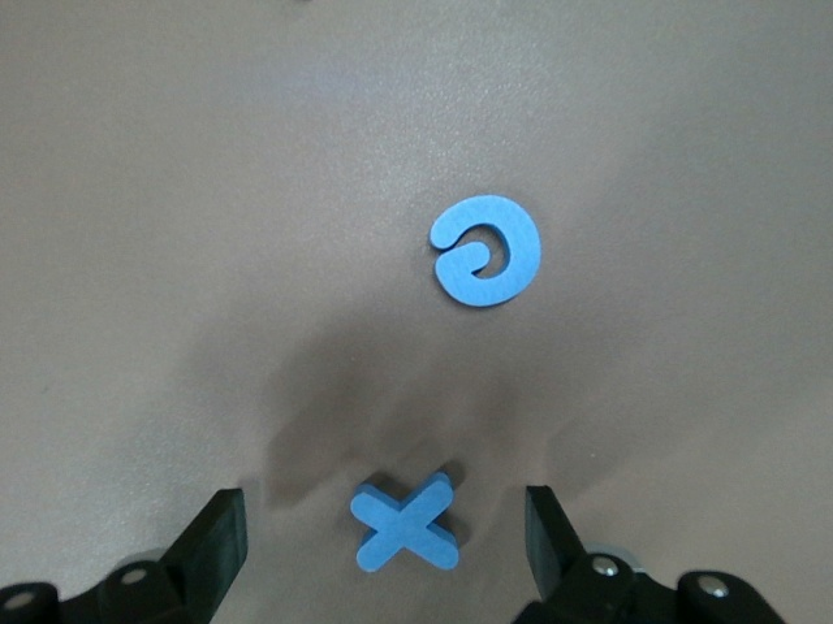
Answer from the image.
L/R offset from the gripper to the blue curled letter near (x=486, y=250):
Right: 1.2 in
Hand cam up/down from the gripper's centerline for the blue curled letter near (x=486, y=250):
Up
